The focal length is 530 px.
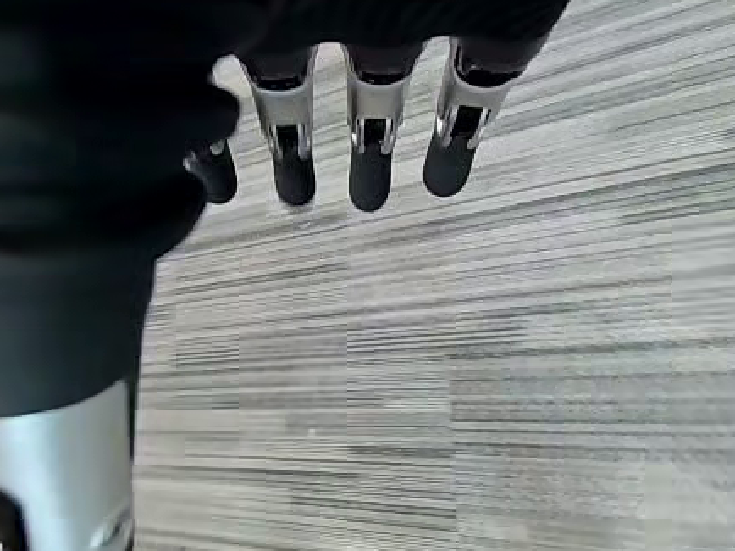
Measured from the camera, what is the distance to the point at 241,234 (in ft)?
2.938

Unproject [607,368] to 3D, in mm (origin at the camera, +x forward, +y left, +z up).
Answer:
(621, -268, -106)

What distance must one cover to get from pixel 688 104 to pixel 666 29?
9.1 centimetres

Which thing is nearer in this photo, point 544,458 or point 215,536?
point 544,458

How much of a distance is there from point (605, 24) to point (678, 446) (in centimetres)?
48.3

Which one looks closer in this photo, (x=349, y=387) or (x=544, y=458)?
(x=544, y=458)

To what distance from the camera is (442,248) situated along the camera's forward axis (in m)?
0.729

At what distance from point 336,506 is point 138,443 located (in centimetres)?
44.0

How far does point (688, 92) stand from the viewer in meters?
0.630

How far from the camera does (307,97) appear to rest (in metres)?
0.153

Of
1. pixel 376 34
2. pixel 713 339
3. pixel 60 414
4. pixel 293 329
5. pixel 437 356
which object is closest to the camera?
pixel 60 414

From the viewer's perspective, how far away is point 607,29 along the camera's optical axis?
67.8 centimetres

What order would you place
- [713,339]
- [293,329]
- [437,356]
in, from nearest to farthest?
1. [713,339]
2. [437,356]
3. [293,329]

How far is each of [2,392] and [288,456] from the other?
2.582 feet

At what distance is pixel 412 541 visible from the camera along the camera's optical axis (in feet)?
2.270

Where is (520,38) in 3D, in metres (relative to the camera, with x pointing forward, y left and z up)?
(0.095, -0.025, 0.039)

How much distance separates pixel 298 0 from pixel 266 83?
0.220 feet

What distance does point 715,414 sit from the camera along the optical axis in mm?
571

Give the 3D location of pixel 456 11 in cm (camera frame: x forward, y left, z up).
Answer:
(8.4, -1.3, 3.9)

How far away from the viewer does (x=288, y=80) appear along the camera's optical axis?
14.0 cm

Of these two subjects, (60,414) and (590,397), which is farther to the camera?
(590,397)

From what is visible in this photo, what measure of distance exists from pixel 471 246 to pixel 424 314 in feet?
0.352

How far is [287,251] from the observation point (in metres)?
0.846
